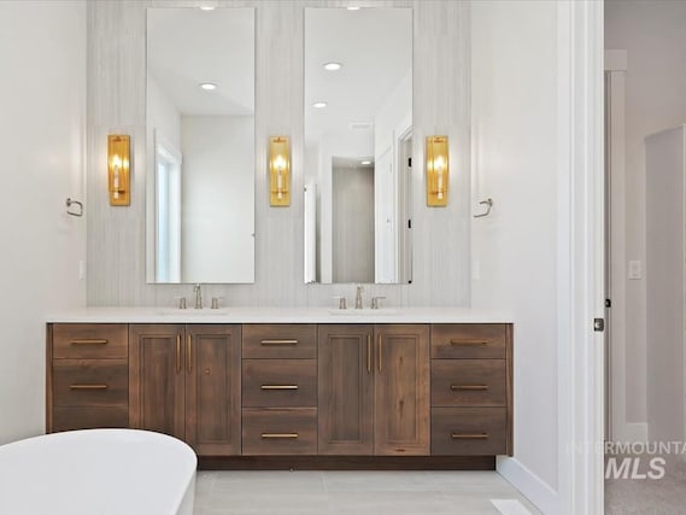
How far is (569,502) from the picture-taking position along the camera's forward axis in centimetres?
248

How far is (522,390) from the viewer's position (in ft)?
9.98

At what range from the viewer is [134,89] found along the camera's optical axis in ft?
12.1

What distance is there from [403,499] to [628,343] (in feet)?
5.73

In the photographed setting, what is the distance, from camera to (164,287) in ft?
12.1

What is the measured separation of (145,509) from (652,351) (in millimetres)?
2958

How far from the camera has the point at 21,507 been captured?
205 cm

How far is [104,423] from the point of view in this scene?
3.09 meters

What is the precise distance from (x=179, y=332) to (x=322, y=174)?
1299 millimetres

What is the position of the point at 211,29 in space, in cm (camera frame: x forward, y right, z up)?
(370, -80, 138)

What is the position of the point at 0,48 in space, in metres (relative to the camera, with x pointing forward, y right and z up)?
(2.56, -1.44, 0.88)

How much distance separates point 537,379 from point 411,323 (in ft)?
2.19

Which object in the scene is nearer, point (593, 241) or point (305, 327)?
point (593, 241)

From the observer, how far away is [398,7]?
3.77 metres

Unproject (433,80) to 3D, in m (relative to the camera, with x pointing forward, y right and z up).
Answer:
(3.78, 0.55, 1.09)

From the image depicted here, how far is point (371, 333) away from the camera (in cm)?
317

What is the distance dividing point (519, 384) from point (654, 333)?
112 cm

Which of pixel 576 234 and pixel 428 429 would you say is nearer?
pixel 576 234

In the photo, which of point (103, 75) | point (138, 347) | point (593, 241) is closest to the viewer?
point (593, 241)

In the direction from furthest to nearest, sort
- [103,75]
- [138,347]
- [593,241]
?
[103,75], [138,347], [593,241]

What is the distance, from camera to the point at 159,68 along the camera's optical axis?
367cm

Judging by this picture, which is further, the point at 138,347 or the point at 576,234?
the point at 138,347

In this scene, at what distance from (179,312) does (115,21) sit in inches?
72.6
